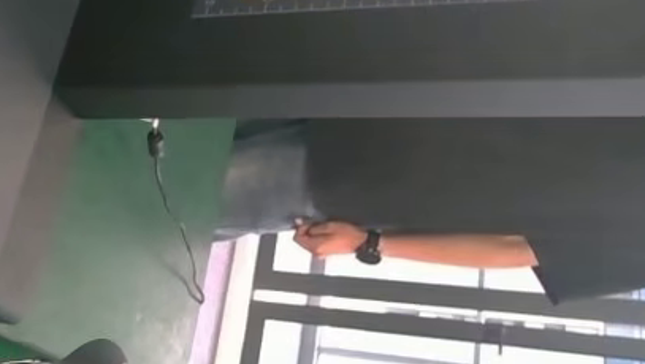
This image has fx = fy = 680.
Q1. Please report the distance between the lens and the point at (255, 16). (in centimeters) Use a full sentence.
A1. The estimated depth of the point at (255, 16) from the camera is 35.7 cm.

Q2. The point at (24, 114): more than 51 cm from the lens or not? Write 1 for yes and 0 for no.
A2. 0

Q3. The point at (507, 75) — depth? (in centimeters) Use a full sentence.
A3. The point at (507, 75) is at a depth of 31.4 cm.

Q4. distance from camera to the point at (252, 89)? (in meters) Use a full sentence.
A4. From where the picture was taken, the point at (252, 89) is about 0.343 m away.

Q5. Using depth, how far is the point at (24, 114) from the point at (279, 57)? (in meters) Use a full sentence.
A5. The point at (24, 114) and the point at (279, 57) sit about 0.139 m from each other.

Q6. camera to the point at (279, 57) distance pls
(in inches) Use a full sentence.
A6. Relative to the camera, the point at (279, 57) sits at a depth of 13.5 in.

